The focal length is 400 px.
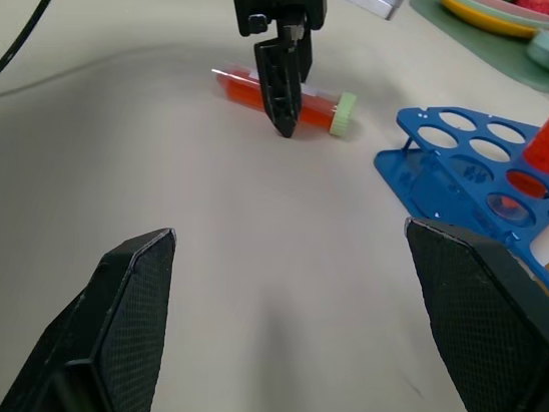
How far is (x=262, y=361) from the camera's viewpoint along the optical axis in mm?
175

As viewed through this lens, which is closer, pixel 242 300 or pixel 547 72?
pixel 242 300

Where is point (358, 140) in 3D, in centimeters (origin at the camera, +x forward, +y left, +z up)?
(32.4, -6.6, 5.2)

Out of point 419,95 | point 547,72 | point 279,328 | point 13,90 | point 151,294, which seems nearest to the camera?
point 151,294

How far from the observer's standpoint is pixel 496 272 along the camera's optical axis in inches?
2.75

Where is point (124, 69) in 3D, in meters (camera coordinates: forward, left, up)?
(0.326, 0.125, 0.114)

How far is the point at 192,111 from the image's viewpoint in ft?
1.00

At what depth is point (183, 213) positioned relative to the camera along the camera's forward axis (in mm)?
229

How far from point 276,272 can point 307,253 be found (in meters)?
0.03

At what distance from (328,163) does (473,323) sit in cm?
22.7

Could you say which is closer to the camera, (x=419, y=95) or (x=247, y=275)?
(x=247, y=275)

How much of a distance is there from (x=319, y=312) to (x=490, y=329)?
0.449 feet

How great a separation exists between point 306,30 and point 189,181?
0.14 meters

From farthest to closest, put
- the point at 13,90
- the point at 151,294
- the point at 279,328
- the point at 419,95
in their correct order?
the point at 419,95 → the point at 13,90 → the point at 279,328 → the point at 151,294

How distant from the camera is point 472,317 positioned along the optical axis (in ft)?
0.24

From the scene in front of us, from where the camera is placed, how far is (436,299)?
0.287 ft

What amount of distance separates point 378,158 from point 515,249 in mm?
126

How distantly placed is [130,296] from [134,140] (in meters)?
0.22

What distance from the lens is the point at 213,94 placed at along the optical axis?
1.078 ft

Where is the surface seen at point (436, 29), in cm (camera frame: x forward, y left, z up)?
(58.6, -23.1, 25.3)

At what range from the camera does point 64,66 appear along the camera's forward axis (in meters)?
0.31

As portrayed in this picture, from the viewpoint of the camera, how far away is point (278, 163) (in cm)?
28.2

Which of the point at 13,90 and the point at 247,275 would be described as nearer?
the point at 247,275
